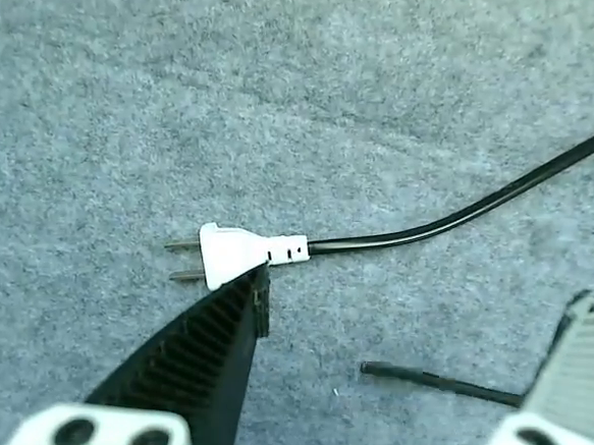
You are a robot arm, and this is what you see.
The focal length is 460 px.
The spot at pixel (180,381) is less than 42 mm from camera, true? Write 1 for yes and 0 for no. 0
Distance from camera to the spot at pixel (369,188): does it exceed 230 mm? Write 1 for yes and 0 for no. 0
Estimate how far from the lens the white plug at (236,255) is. ~167 mm
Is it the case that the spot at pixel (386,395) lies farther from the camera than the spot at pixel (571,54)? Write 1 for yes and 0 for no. 1
